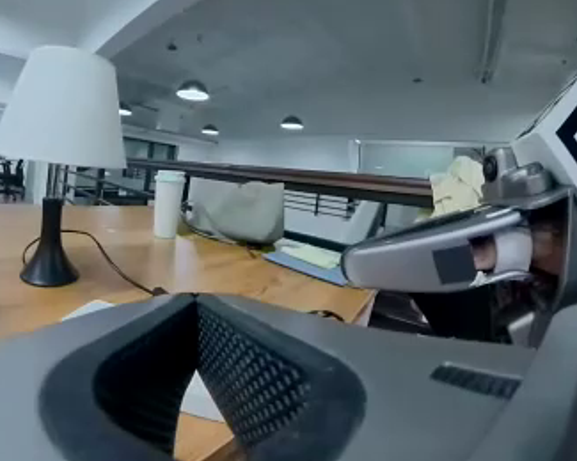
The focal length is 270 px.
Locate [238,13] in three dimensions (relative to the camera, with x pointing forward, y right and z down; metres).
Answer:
(2.674, -0.460, -2.734)

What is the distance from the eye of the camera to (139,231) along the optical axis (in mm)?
704

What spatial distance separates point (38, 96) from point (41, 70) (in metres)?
0.041

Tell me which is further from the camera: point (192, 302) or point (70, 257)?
point (70, 257)

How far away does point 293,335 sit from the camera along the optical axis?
7.6cm

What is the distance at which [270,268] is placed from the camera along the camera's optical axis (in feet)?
2.063

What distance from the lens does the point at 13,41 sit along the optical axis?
1.689 m

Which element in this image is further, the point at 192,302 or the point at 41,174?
the point at 41,174

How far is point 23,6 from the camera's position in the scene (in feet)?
5.165

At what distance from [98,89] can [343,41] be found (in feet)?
13.204

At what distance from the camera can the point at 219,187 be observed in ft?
2.719

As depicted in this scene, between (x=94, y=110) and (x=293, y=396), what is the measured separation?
0.375 meters

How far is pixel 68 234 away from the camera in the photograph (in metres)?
0.525

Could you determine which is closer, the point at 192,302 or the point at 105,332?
the point at 105,332

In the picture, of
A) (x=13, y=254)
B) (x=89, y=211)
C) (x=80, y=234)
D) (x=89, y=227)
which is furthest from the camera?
(x=89, y=211)

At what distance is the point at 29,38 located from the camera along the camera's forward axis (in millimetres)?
1851

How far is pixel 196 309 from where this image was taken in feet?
0.336

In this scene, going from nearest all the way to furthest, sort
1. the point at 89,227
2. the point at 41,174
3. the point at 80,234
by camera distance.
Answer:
the point at 80,234
the point at 89,227
the point at 41,174

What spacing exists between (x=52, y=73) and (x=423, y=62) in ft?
15.701

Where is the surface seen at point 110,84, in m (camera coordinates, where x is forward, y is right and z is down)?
(0.290, -0.251, -0.209)

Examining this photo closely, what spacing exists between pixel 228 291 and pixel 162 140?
5646 mm

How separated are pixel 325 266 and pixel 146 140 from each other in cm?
557.8

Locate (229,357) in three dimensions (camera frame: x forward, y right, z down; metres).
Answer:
(0.088, -0.017, 0.043)
